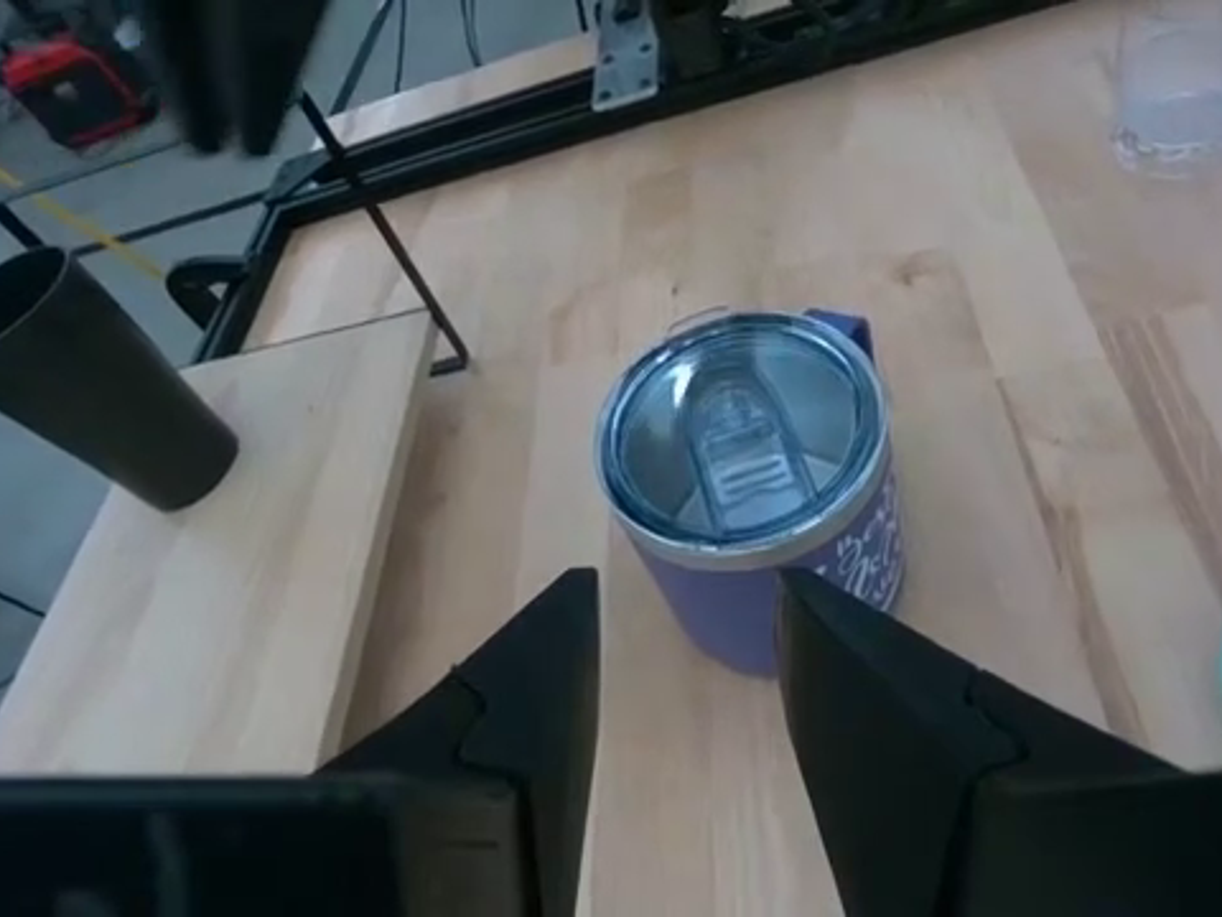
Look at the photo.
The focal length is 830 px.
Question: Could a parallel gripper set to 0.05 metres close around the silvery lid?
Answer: Nope.

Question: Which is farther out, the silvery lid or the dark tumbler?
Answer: The dark tumbler lies farther out.

